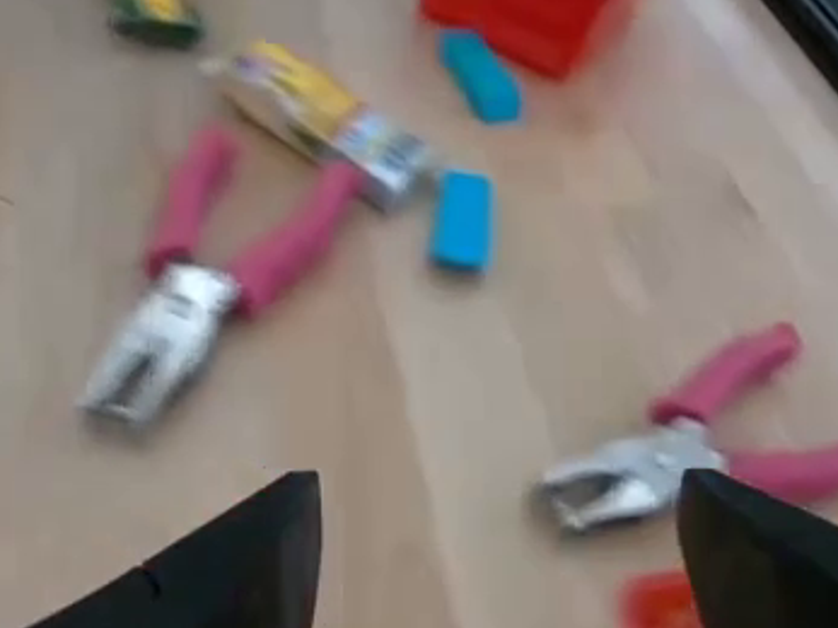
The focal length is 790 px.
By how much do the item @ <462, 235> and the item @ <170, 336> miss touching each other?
3.0 cm

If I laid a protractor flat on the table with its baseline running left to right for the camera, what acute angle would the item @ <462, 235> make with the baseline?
87 degrees

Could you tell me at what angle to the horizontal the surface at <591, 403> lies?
0 degrees

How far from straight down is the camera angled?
43 degrees

